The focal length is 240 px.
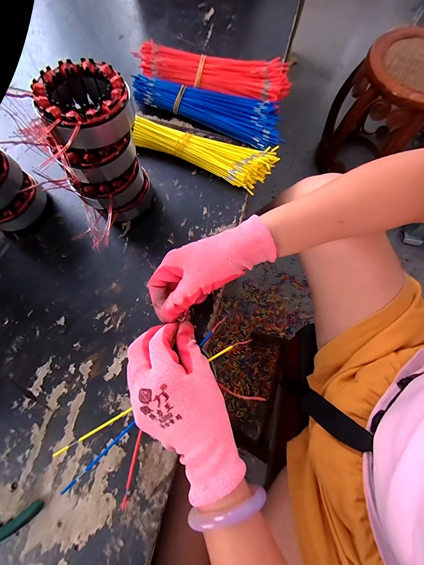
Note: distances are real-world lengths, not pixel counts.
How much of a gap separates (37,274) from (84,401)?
0.184 m

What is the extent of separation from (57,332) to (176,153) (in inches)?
12.07

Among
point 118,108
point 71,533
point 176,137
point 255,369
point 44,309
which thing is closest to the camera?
point 118,108

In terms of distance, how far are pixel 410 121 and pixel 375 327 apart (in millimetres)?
727

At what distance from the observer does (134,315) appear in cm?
31.7

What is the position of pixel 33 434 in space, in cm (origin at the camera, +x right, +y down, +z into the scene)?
(-20.9, 17.8, 28.0)

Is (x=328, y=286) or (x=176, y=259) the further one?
(x=328, y=286)

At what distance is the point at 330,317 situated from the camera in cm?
40.9

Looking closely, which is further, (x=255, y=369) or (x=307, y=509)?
(x=255, y=369)

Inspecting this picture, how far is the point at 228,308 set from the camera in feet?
2.859

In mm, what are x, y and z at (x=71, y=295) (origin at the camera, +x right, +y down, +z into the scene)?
(-192, 17, 326)

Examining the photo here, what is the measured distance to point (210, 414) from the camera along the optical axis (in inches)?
8.10

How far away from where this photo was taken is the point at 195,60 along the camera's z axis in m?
0.400

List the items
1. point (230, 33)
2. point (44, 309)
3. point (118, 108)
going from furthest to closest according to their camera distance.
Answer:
point (230, 33)
point (44, 309)
point (118, 108)

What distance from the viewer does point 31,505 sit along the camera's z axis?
0.840ft

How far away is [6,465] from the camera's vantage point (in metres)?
0.270

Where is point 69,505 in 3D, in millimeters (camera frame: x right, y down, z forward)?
(-154, 241, 258)

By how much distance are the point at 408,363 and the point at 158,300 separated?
1.111 ft

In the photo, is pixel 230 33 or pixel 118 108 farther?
pixel 230 33

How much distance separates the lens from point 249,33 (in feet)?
1.559

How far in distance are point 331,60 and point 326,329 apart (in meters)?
1.462

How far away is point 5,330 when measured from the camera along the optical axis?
1.032ft

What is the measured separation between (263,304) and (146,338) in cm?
69.6
